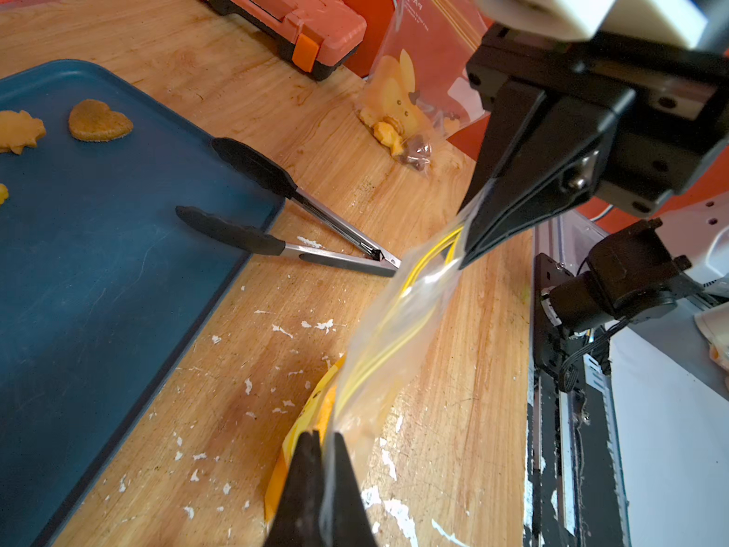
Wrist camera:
[request] Tell me: right or left, which direction moves the gripper away from the blue tray located at (36, 325)?
[reply] right
[request] Is the heart within 9 inches of the gripper's fingertips by straight-line distance? True or false?
[reply] false
[request] Image-space vertical direction needed to move the heart onto the blue tray located at (36, 325): up or down?
[reply] down
